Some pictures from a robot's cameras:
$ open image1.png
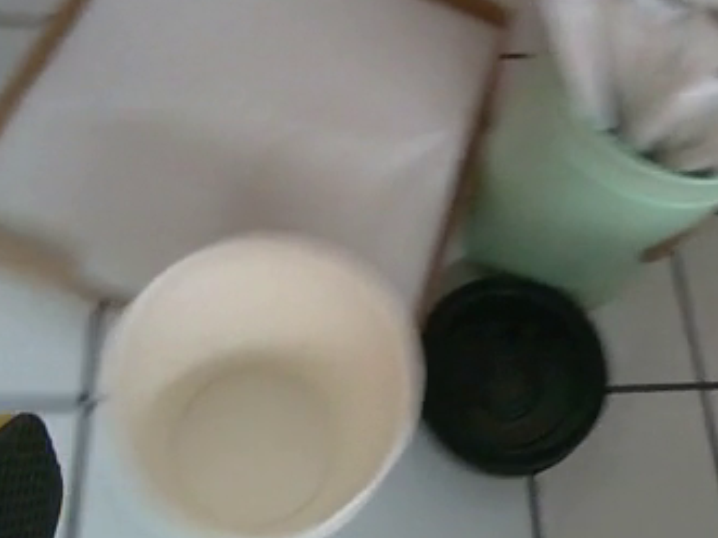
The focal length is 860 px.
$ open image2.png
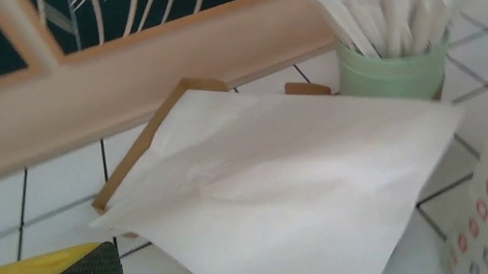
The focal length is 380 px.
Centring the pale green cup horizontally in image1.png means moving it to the left.
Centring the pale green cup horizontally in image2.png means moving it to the left.
